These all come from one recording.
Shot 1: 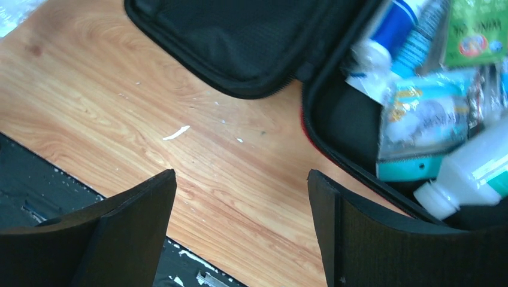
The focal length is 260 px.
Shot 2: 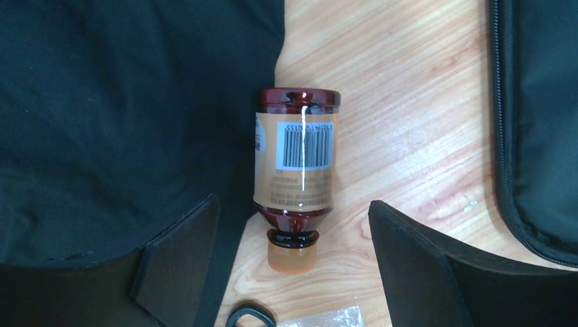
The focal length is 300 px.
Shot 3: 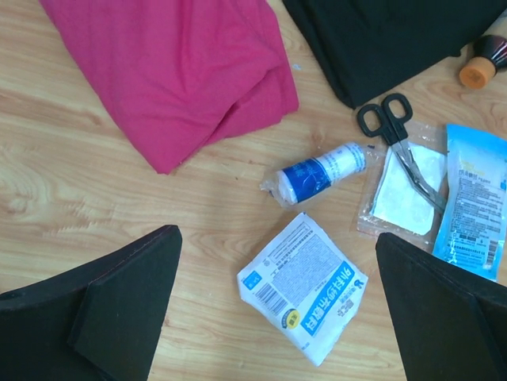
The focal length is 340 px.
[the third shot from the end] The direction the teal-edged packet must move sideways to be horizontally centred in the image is left.
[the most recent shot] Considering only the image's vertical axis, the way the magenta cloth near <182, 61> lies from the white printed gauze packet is up.
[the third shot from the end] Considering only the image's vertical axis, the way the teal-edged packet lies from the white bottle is up.
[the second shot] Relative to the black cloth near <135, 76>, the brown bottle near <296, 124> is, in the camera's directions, 3 inches right, 1 inch down and 1 inch back.
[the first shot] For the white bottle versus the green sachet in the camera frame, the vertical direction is down.
